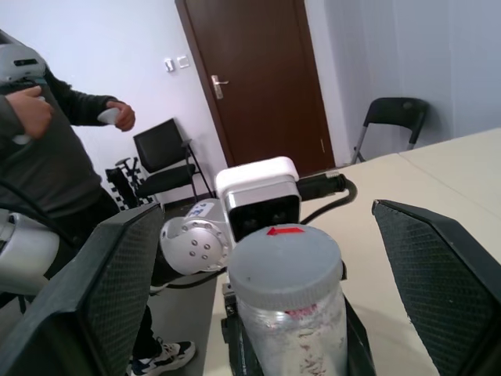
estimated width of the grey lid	4.7 cm
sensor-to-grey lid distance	12.8 cm
